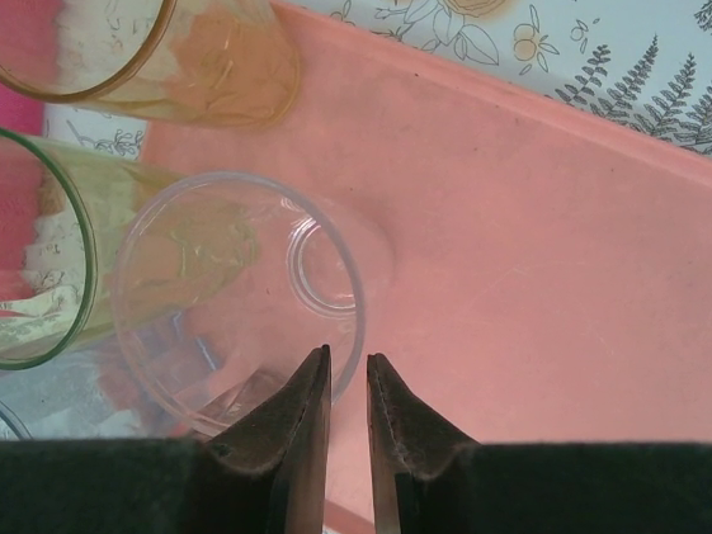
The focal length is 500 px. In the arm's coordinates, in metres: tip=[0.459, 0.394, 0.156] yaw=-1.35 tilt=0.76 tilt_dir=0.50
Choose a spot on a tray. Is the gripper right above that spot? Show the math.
Tray: pixel (573, 298)
Spot straight below the gripper: (412, 297)
Gap right in the image ≈ 0.085 m
Gap up in the image ≈ 0.003 m
Image right, in the arm's axes = (cos(yaw), sin(yaw)) = (cos(-1.35), sin(-1.35)) = (0.219, -0.976)
Image up, in the arm's axes = (-sin(yaw), cos(yaw)) = (0.976, 0.219)
Move = gap right × image right + gap up × image up = 0.085 × (0.219, -0.976) + 0.003 × (0.976, 0.219) = (0.022, -0.082) m
New position = tip + move = (0.459, 0.394) + (0.022, -0.082) = (0.481, 0.312) m
Distance to move = √(0.022² + (-0.082)²) = 0.085 m
Lined up (within 0.02 m)? 0.085 ≥ 0.02, so no
